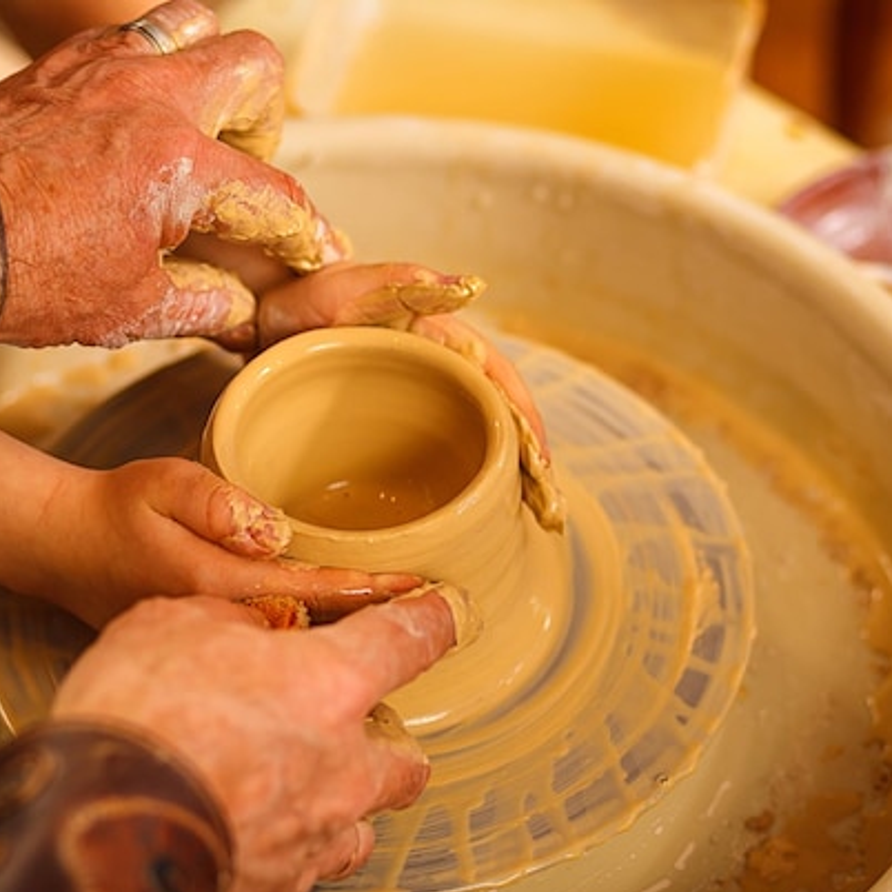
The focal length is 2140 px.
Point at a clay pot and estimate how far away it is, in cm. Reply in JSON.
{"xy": [396, 489], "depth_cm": 82.6}
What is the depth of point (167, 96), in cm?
75.0
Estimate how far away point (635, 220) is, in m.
0.965
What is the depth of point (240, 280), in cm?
83.0
